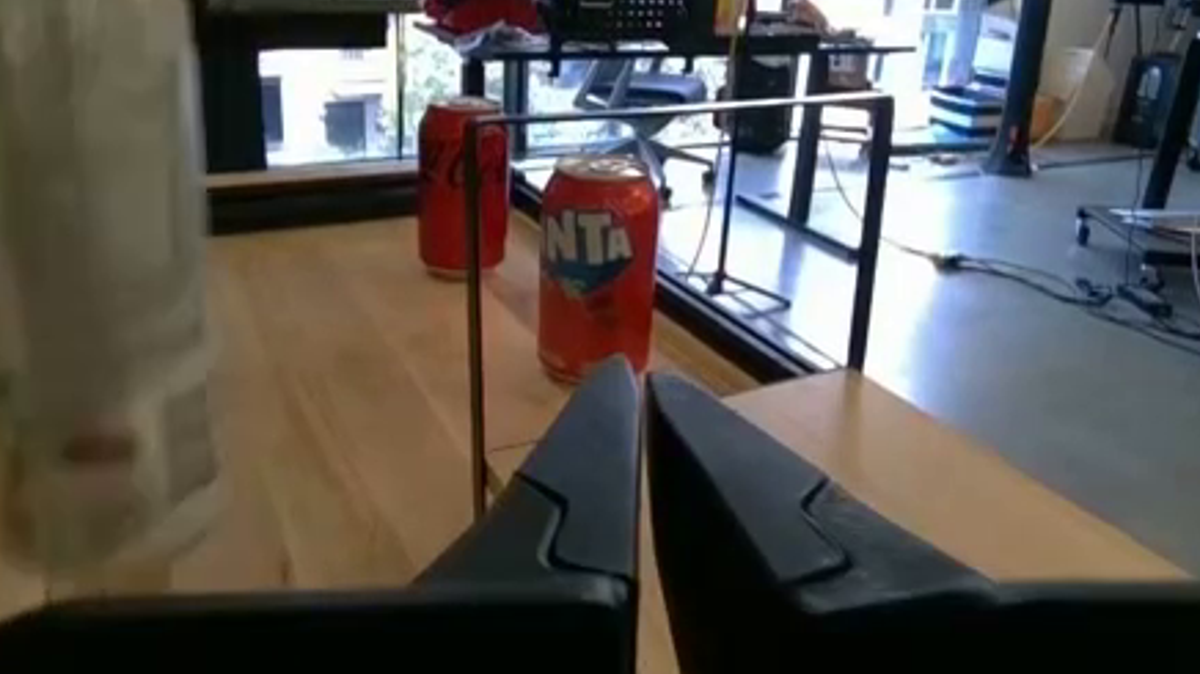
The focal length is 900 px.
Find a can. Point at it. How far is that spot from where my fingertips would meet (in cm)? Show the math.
Where the fingertips would meet: pixel (662, 402), depth ≈ 10.9 cm
Can: pixel (604, 204), depth ≈ 47.0 cm
Ahead = object depth - fingertip depth = 47.0 - 10.9 = 36.1 cm
Right of the fingertips ≈ 0.5 cm
Down from the fingertips ≈ -4.2 cm
Distance = √(ahead² + right² + down²) = √(36.1² + 0.5² + (-4.2)²) = 36.3 cm
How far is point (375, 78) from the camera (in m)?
3.491
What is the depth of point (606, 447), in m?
0.081
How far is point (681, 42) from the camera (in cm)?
271.5
